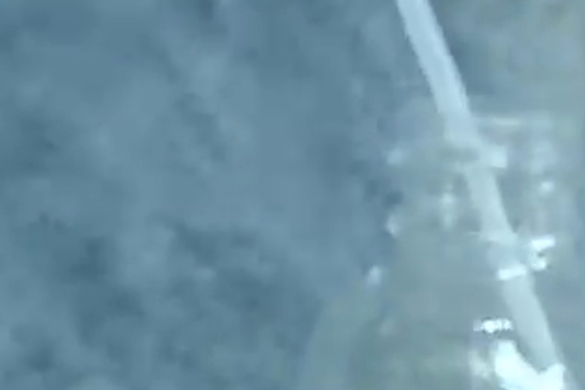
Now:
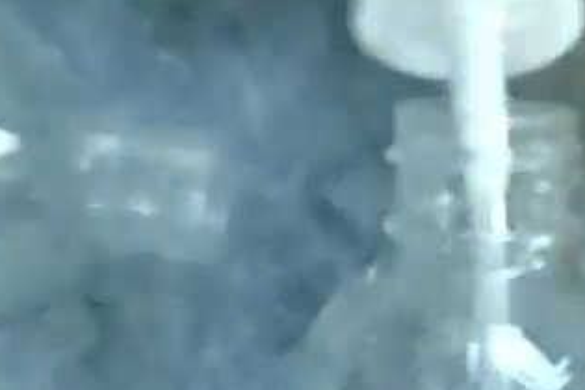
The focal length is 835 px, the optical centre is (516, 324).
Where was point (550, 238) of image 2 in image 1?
moved
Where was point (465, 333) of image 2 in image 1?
moved
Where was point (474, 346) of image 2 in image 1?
moved
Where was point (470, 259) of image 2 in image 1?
moved
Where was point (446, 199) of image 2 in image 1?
moved
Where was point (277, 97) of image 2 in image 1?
out of view
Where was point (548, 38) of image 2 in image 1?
out of view
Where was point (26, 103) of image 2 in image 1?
out of view
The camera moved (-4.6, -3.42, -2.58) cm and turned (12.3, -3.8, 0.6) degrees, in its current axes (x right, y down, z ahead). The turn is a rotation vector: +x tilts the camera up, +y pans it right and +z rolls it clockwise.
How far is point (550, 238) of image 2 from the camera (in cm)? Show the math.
Same point in image 1: it moved, so can't triangulate
Estimated depth ≈ 9.2 cm
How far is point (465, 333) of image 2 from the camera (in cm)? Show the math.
Same point in image 1: it moved, so can't triangulate
Estimated depth ≈ 8.9 cm
